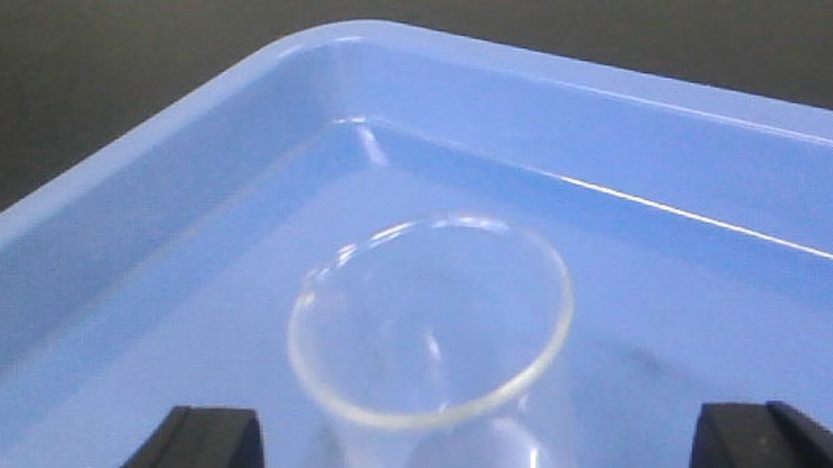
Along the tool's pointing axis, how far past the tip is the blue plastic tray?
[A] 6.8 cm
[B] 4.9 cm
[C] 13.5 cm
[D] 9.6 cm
[D]
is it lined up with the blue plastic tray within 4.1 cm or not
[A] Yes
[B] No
[B]
